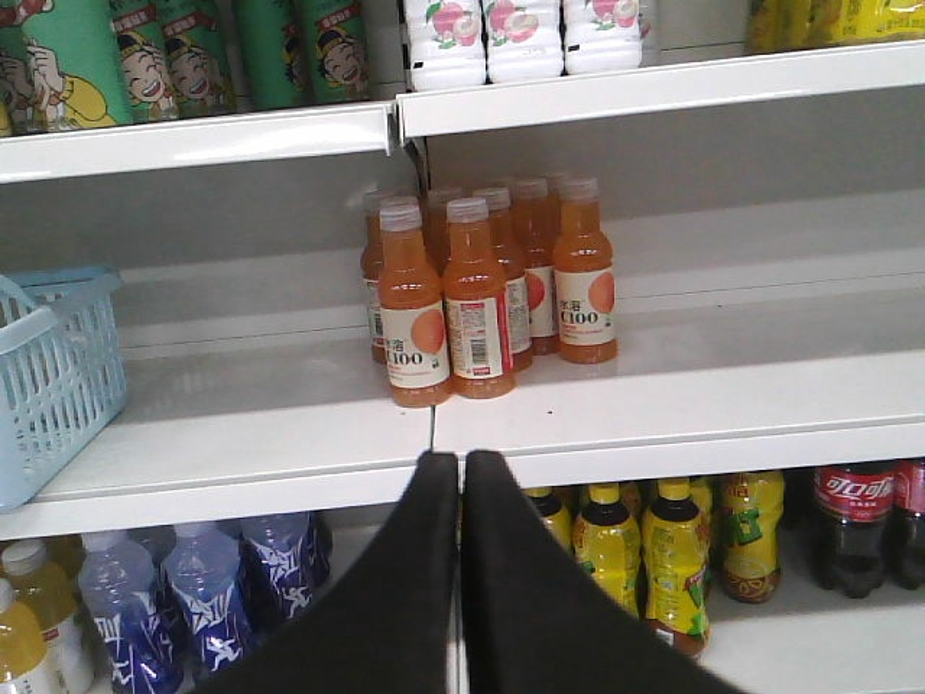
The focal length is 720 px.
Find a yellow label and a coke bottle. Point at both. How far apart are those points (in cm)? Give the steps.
Yellow label: at (672, 542), depth ≈ 70.7 cm
Coke bottle: at (853, 495), depth ≈ 76.9 cm
Gap across the image ≈ 21.3 cm
Depth gap = 76.9 - 70.7 = 6.2 cm
Total distance = sqrt(gap across the image^2 + depth gap^2) = sqrt(21.3^2 + 6.2^2) = 22.2 cm
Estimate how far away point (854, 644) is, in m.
0.754
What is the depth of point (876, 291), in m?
0.905
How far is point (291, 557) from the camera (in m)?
0.817
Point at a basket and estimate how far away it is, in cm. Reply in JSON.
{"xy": [62, 375], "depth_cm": 65.3}
